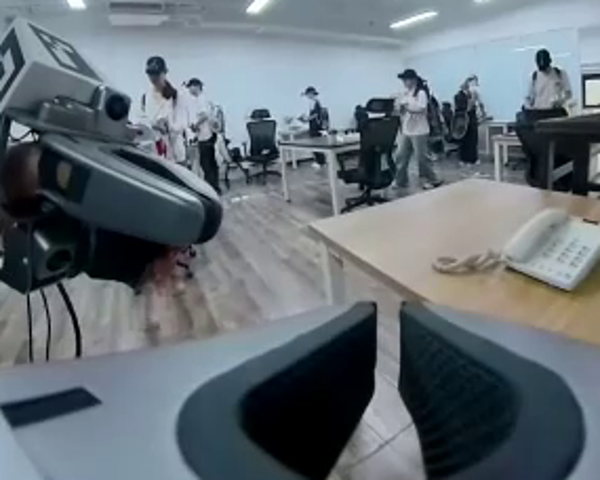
Distance between point <321, 45> and point <222, 93> please
Measure in meters. Best guess: 2.1 meters.
From where the camera stands, is point <222, 93> or point <491, 236> closer? Pretty sure it's point <491, 236>.
Estimate the camera's range to point <321, 45>. Measure in meters. I'd say 5.3 meters.
Depth-wise, how much farther is point <586, 234> than point <462, 367> in meters? Roughly 0.4 meters farther from the camera.
Is point <575, 49> more than 2 meters from where the picture was taken? (Y/N) Y.
How far would I have to move to get from point <462, 367> to point <575, 49> in a straight line in meters? Somewhere around 5.8 meters.
